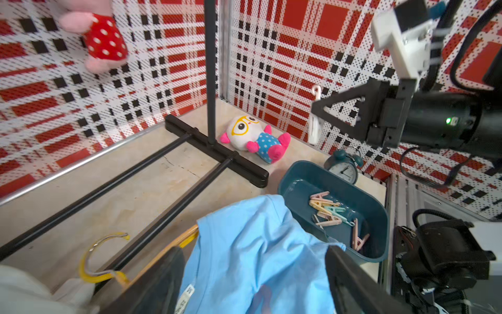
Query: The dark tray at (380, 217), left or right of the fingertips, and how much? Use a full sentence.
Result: Taken left-right from the claw, the dark tray at (380, 217) is located 11.8 inches to the right.
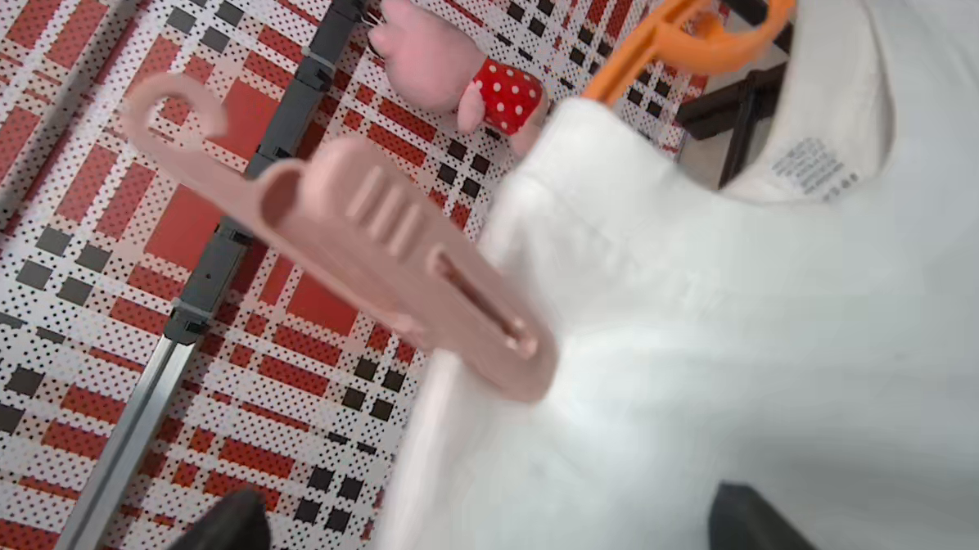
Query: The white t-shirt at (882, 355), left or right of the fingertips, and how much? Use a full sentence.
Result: Taken left-right from the claw, the white t-shirt at (882, 355) is located 3.4 inches to the right.
